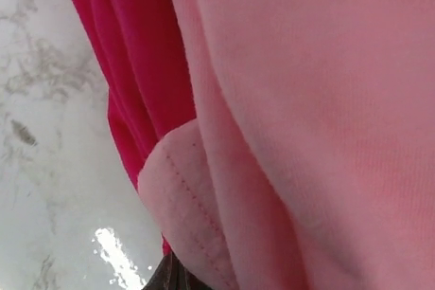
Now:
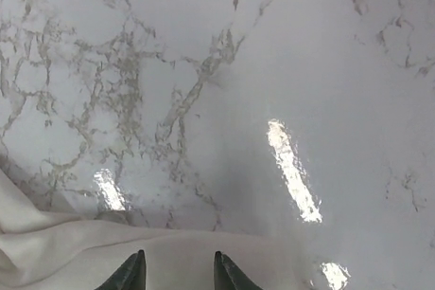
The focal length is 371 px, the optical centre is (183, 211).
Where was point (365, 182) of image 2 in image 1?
out of view
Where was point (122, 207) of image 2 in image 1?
out of view
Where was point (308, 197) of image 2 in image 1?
out of view
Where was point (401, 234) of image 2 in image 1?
out of view
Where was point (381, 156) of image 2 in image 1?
out of view
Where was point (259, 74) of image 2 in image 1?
out of view
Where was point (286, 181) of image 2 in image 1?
out of view
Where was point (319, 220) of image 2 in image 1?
out of view
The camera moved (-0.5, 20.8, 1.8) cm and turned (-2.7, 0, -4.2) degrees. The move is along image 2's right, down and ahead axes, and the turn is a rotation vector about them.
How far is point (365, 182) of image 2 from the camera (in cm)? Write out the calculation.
Match in image 1: out of view, so can't triangulate
Depth ≈ 17.1 cm
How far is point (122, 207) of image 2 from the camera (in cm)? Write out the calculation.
Match in image 1: out of view, so can't triangulate
Depth ≈ 18.8 cm
